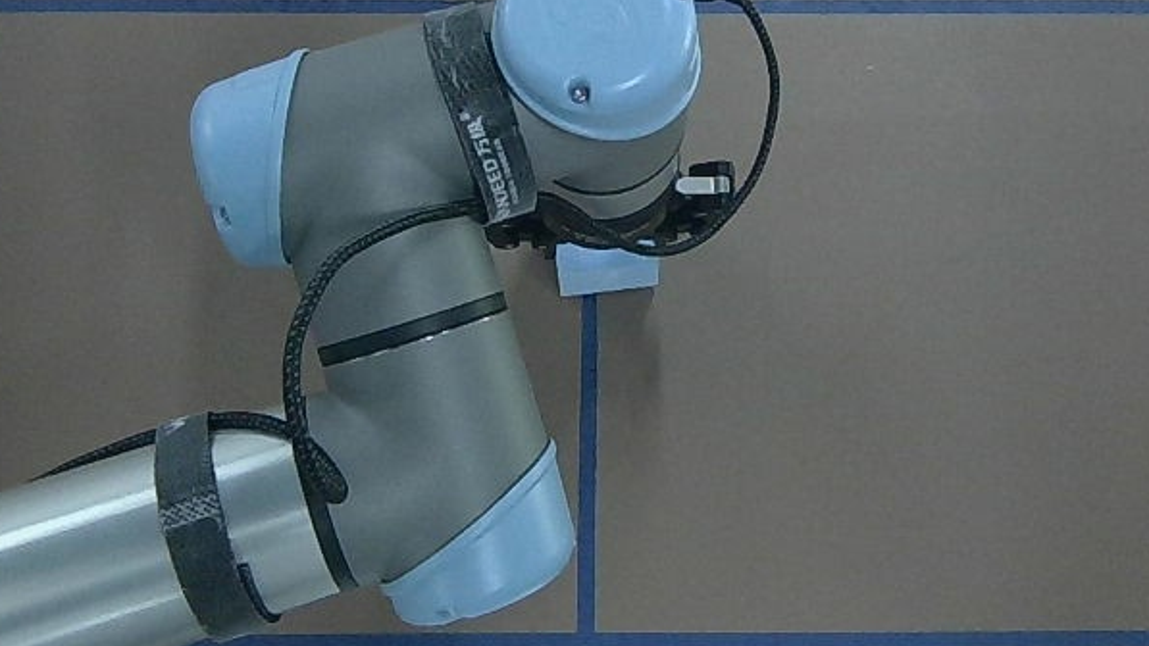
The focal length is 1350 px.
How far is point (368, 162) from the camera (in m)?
0.494
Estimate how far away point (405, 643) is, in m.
0.757
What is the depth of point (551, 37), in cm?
48.4
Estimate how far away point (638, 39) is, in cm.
48.4
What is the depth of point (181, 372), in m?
0.811
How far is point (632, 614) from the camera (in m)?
0.763
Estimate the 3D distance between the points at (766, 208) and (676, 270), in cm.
7.2
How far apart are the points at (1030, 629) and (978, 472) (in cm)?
9.1
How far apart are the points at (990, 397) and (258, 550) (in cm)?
48.2
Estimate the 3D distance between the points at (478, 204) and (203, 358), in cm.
37.5
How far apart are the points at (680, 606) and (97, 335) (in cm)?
38.5
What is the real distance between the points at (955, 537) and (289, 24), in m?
0.531
